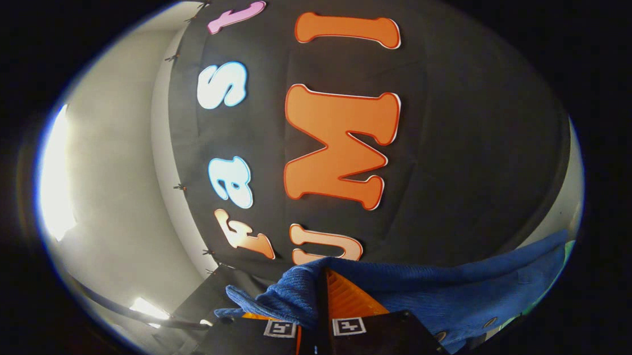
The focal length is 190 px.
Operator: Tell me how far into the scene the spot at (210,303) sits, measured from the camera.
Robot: 30.9 inches
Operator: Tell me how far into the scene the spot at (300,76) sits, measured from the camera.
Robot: 17.7 inches
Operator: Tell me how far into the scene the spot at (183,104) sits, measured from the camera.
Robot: 23.9 inches
